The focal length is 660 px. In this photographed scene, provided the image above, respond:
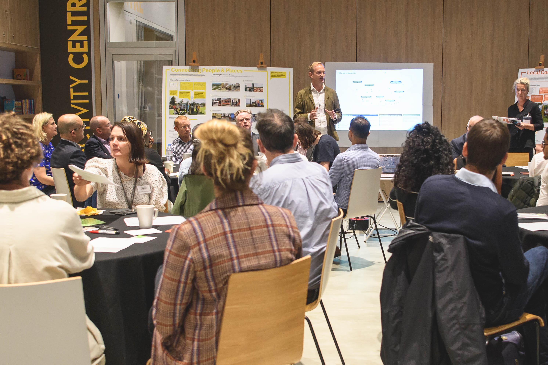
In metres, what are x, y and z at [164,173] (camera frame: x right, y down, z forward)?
(-0.84, -0.07, 5.21)

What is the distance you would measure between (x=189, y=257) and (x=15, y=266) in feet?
1.84

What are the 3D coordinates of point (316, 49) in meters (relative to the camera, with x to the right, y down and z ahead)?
(0.59, -1.80, 8.90)

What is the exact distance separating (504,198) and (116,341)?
5.29 feet

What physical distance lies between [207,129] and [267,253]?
453 millimetres

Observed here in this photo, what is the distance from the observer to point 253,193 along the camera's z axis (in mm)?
2250

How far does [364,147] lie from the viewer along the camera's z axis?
5.62 m

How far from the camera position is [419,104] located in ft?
28.5

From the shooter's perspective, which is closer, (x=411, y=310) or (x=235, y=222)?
(x=235, y=222)

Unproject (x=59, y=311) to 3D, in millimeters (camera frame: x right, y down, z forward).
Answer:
(-640, 388, 2028)

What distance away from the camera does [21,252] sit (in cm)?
215

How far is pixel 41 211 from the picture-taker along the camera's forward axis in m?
2.19

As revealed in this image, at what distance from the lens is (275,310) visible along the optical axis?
7.20ft

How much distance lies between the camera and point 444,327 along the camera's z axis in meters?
2.52

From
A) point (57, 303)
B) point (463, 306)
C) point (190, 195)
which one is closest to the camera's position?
point (57, 303)

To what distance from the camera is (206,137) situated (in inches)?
85.4

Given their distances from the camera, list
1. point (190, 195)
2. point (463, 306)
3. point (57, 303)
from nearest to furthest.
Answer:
point (57, 303) → point (463, 306) → point (190, 195)

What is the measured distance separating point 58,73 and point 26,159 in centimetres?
741

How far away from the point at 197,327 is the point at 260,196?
116 centimetres

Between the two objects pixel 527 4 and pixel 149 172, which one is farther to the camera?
pixel 527 4

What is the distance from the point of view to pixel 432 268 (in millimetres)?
2562

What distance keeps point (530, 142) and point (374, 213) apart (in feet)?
9.60

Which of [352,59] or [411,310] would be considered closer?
[411,310]
